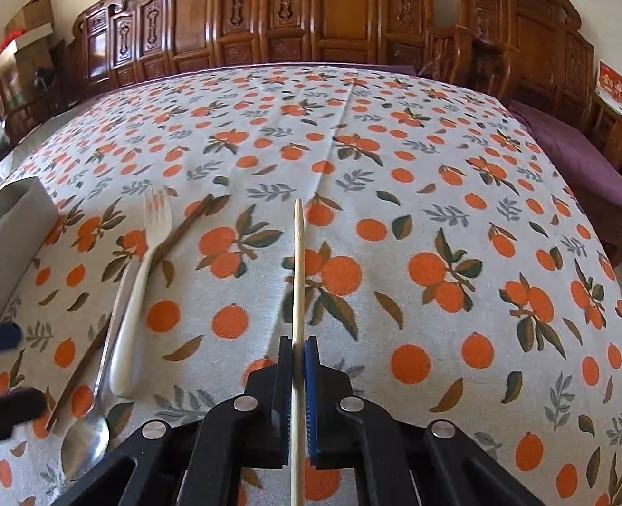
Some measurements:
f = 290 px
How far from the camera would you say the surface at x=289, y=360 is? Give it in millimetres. Approximately 103 mm.
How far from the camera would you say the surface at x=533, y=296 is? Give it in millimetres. Approximately 156 mm.
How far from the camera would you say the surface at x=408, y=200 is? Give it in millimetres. Approximately 217 mm.
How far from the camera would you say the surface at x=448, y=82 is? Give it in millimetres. Approximately 576 mm.
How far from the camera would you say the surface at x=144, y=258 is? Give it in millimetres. Approximately 174 mm.
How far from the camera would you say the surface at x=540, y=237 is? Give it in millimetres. Approximately 193 mm.
